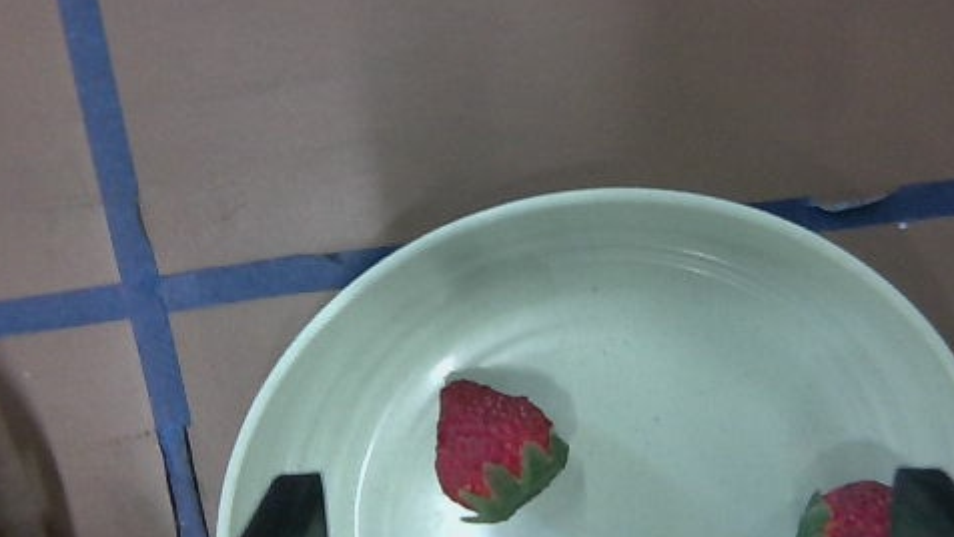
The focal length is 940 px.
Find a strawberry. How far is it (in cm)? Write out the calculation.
Location: (498, 453)
Edge pixels: (443, 390), (530, 497)
Apparent size = √((530 − 443)² + (497 − 390)²) = 138 px
Physical size ≈ 3.5 cm
Depth = focal length × physical size / apparent size = 940 × 3.5 / 138 = 23.8 cm
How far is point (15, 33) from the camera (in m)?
0.23
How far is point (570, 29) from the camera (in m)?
0.23
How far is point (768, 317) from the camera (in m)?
0.23
